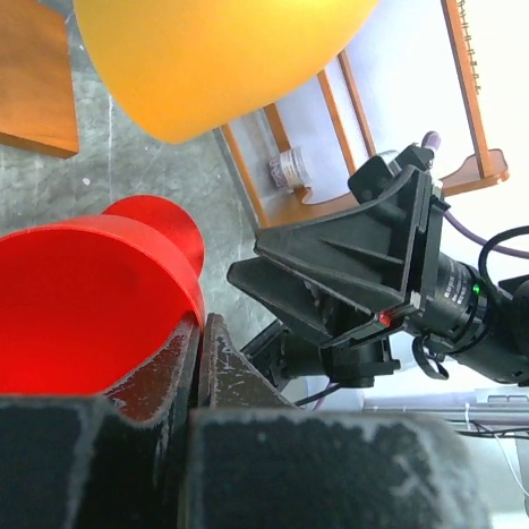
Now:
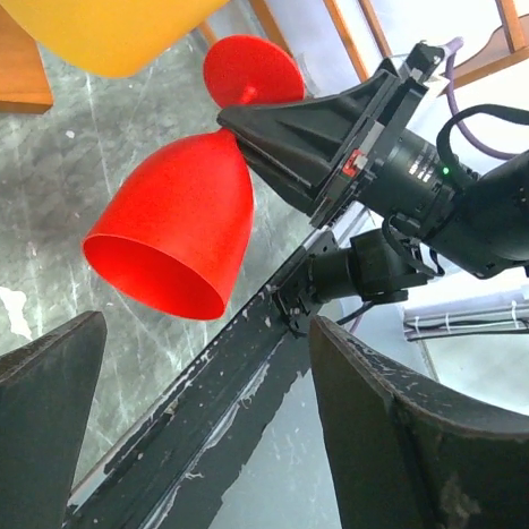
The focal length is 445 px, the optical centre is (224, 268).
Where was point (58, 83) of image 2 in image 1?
[84, 134]
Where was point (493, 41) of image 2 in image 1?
[466, 165]
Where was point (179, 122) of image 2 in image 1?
[183, 187]
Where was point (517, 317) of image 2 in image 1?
[469, 419]
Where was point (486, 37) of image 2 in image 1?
[460, 162]
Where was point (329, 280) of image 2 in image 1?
[299, 356]
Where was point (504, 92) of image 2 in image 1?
[471, 209]
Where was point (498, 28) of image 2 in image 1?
[471, 156]
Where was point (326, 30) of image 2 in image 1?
[323, 130]
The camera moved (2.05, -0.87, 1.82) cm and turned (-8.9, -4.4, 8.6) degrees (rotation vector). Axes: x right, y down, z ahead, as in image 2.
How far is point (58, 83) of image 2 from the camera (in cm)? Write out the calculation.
Match in image 1: (84, 134)
Lens distortion: small
With the camera's turn undone = (84, 134) rotated by (8.9, 4.4, -8.6) degrees = (90, 80)
Disparity in x = 90 - 58 = 32 px
Pixels from centre = 90 - 224 = -134 px
Depth = (focal length · move right - pixels from centre · move ahead) / disparity = (445 · 2.05 - (-134) · 1.82) / 32 = (912.25 - (-243.88)) / 32 = 1156.13 / 32 = 36.1 cm
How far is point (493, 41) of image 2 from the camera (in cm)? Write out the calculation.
Match in image 1: (466, 165)
Lens distortion: small
With the camera's turn undone = (466, 165) rotated by (8.9, 4.4, -8.6) degrees = (502, 40)
Disparity in x = 502 - 493 = 9 px, too small to triangulate
Depth ≈ 43.8 cm
